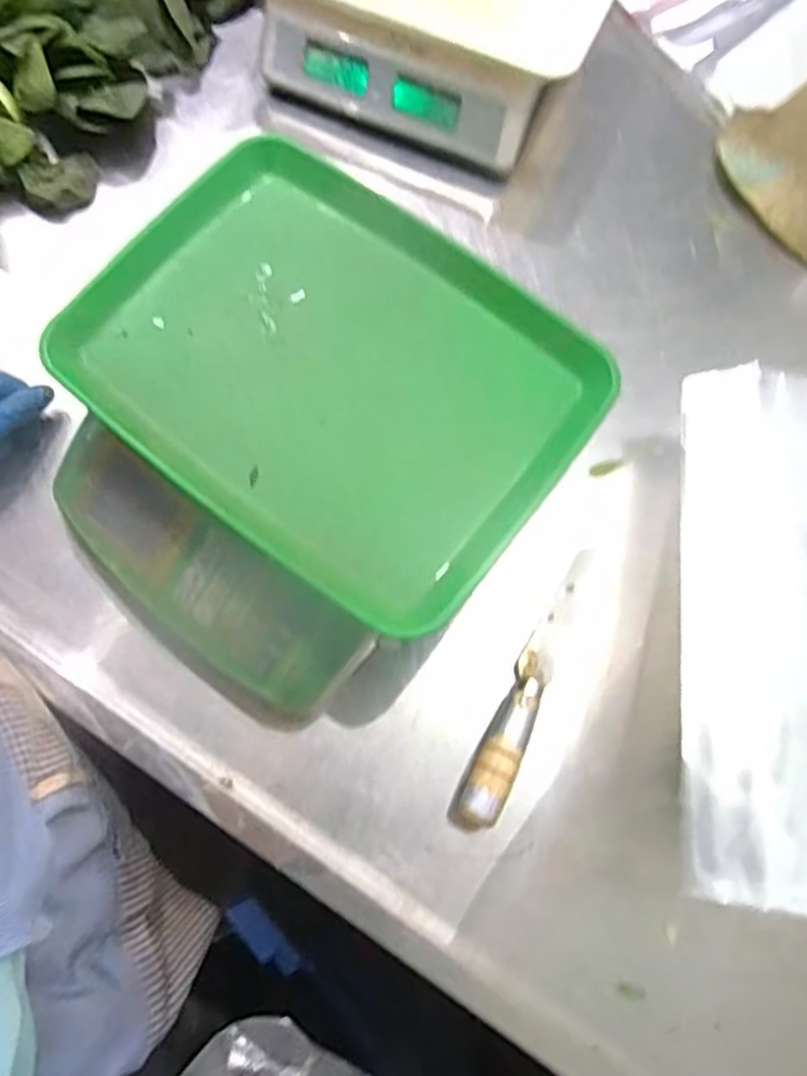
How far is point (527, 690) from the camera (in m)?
0.451
